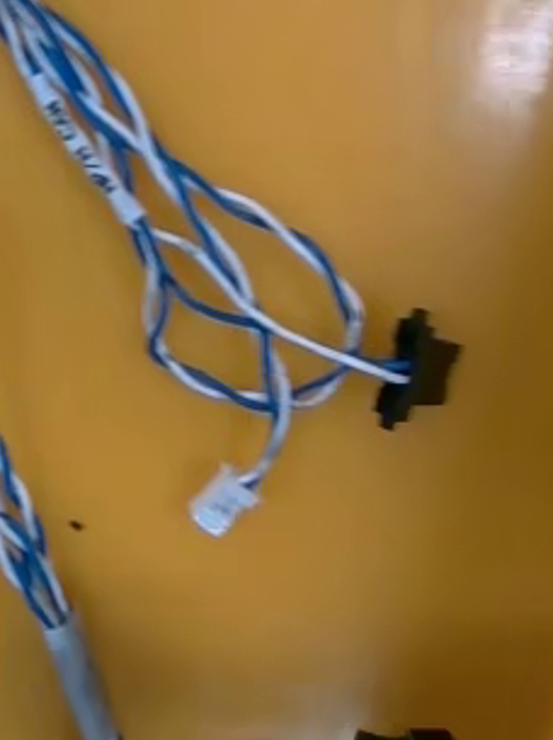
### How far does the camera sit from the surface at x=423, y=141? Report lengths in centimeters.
12.0 centimeters

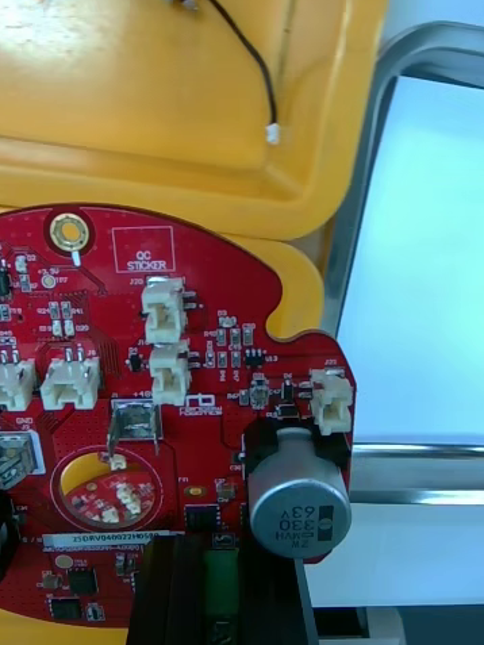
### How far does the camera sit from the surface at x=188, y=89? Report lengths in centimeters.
24.6 centimeters

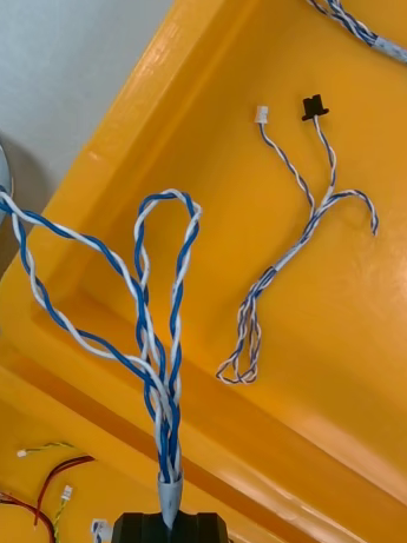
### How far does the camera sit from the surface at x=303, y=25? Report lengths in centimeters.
24.1 centimeters

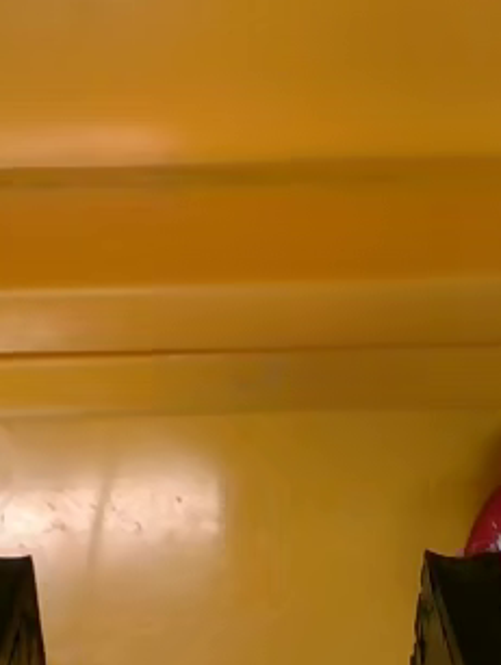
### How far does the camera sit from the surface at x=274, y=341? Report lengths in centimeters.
17.8 centimeters

